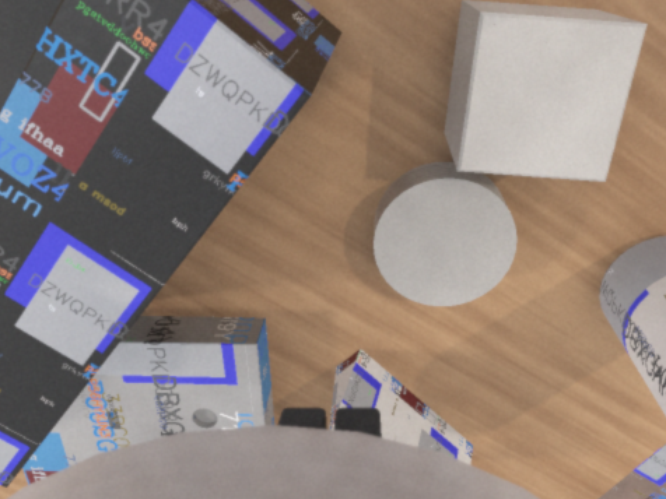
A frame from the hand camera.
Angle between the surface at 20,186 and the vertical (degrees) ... 90
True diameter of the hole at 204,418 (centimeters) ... 1.3
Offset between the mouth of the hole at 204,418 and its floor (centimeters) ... 0.4
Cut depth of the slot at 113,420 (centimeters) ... 0.3
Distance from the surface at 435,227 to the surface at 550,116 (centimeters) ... 6.9
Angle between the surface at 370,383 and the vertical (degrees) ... 19
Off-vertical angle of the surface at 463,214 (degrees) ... 90
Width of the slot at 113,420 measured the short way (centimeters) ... 0.6
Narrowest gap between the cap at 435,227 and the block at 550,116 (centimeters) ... 1.3
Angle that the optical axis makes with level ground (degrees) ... 63
